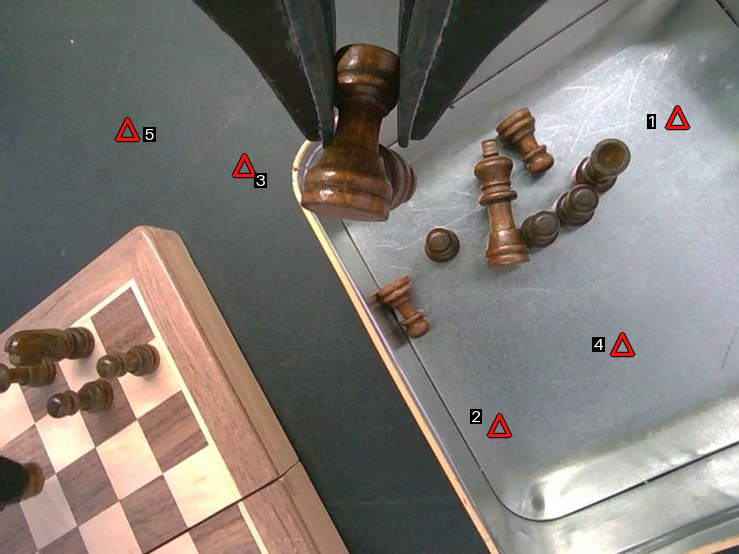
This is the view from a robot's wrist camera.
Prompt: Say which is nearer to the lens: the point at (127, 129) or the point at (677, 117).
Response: The point at (677, 117) is in front.

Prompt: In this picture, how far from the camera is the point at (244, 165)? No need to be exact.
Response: Maybe 241 mm.

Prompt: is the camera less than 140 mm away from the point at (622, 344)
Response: No

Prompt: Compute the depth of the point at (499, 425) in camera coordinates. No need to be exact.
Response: It's 199 mm away.

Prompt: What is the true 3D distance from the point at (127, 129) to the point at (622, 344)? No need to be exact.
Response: I get 282 mm.

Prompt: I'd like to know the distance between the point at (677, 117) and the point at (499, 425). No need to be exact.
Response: ~150 mm

